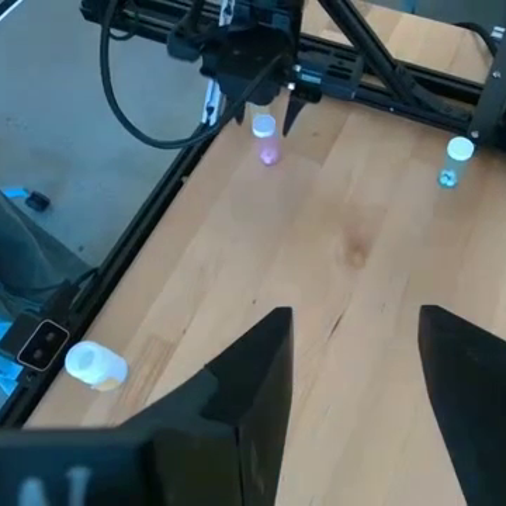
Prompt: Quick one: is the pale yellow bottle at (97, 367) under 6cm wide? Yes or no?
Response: yes

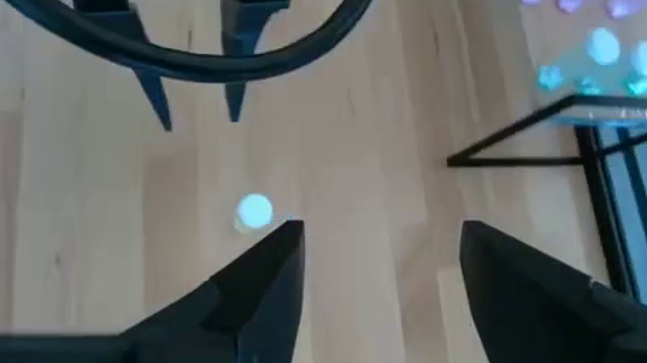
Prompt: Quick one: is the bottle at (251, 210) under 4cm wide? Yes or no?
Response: yes

